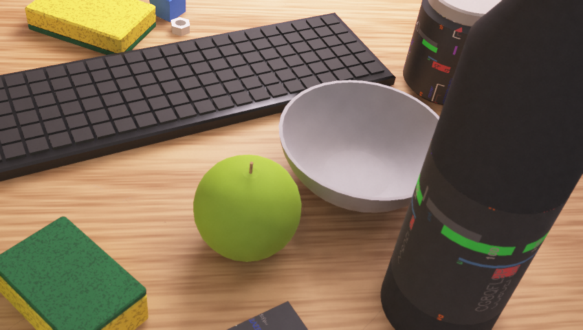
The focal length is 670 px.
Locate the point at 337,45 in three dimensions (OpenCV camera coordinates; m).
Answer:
(0.050, -0.130, 0.727)

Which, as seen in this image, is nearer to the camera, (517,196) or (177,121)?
(517,196)

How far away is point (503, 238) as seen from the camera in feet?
1.291

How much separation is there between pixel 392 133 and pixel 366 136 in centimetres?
2.5

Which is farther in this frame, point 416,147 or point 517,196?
point 416,147

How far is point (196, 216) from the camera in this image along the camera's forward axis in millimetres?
496

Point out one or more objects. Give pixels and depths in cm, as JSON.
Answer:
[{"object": "bowl", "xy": [357, 143], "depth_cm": 63.2}, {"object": "nut", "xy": [180, 26], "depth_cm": 72.9}, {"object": "sponge", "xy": [93, 23], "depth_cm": 68.8}, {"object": "keyboard", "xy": [171, 91], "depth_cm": 63.9}]

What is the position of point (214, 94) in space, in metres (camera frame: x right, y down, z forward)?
(-0.074, -0.068, 0.642)

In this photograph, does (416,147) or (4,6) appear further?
(4,6)

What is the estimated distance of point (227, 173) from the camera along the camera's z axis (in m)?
0.489

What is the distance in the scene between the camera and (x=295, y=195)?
19.73 inches

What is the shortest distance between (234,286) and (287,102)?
214 mm

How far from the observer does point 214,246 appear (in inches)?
19.49

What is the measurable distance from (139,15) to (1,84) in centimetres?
16.2

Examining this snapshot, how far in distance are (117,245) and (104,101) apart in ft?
0.522

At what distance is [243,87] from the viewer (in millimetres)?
654

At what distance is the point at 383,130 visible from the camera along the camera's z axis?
63.2 cm

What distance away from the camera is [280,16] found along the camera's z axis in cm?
78.4
